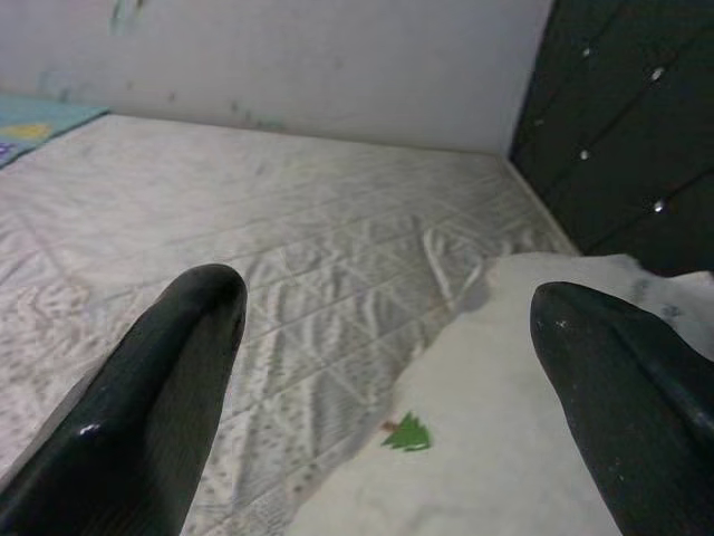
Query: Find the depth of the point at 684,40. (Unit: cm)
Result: Roughly 68 centimetres
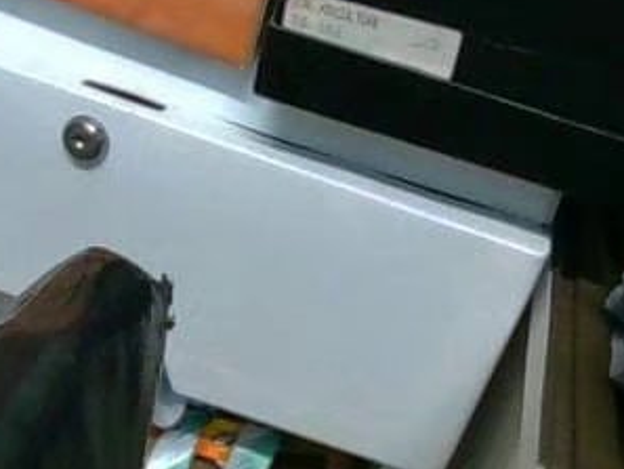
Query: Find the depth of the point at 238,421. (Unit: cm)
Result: Roughly 50 centimetres
